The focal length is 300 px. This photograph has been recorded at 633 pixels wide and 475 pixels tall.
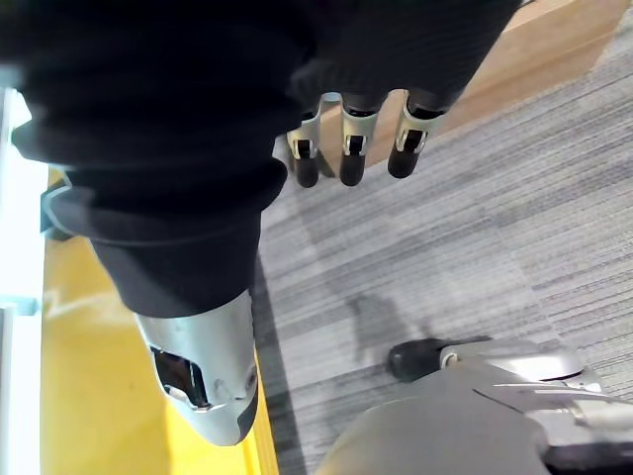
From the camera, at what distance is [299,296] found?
0.667 meters

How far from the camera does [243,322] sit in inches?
4.59

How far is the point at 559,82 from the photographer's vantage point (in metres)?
0.574

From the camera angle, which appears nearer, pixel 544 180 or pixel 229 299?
pixel 229 299

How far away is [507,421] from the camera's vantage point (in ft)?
0.493

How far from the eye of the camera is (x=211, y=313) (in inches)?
4.05

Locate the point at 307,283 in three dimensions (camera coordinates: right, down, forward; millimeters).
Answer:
(-4, 77, 668)

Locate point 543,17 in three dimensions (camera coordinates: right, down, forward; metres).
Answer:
(0.352, -0.348, 0.442)

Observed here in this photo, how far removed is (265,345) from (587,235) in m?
0.637

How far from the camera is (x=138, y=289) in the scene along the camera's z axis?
0.300 ft

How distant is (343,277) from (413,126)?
504 mm

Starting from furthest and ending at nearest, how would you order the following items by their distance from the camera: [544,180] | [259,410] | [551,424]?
[544,180] > [259,410] > [551,424]

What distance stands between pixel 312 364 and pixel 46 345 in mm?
529

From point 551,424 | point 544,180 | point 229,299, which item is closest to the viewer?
point 229,299

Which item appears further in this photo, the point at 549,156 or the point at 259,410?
the point at 549,156

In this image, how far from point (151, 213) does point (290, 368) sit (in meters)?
0.617

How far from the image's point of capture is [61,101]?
0.051 metres

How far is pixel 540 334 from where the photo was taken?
1.627 feet

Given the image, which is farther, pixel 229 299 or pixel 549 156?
pixel 549 156

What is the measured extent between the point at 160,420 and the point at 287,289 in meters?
0.331

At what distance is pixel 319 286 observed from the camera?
25.80 inches

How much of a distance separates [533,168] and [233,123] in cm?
67.6

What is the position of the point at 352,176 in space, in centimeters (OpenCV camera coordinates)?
(3.1, -5.2, 21.4)
